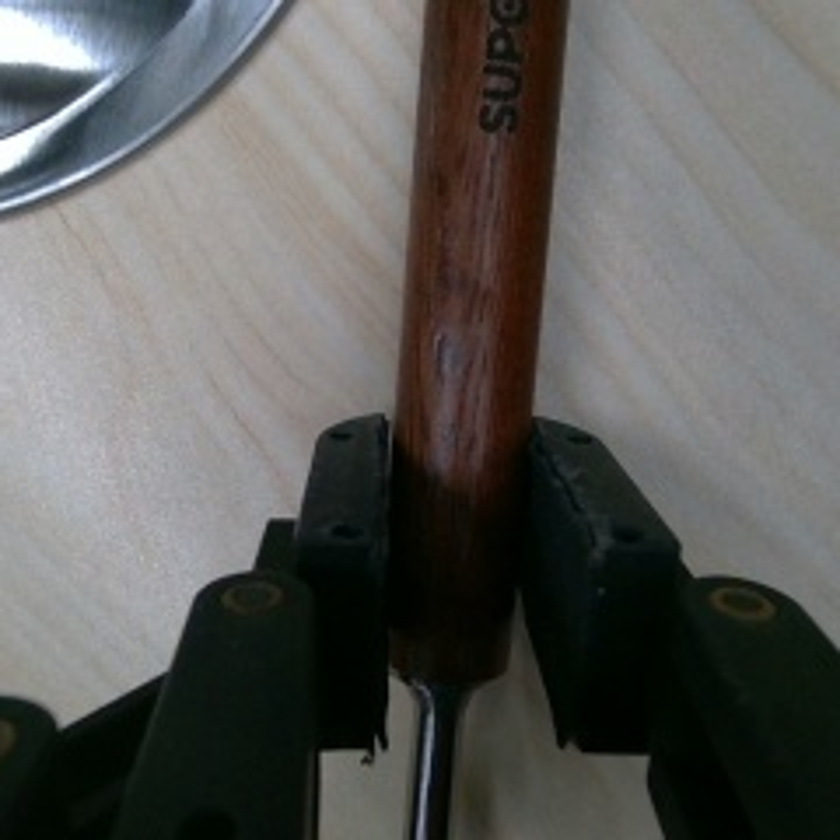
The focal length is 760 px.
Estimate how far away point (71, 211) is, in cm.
11.3
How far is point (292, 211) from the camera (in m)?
0.112
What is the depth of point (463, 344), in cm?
8.1
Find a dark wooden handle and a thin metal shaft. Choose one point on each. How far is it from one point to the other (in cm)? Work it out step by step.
Dark wooden handle: at (495, 40), depth ~ 7.7 cm
Thin metal shaft: at (442, 698), depth ~ 8.5 cm
Gap across the image ~ 7.0 cm
Depth gap = 8.5 - 7.7 = 0.8 cm
Distance = sqrt(gap across the image**2 + depth gap**2) = sqrt(7.0**2 + 0.8**2) = 7.0 cm
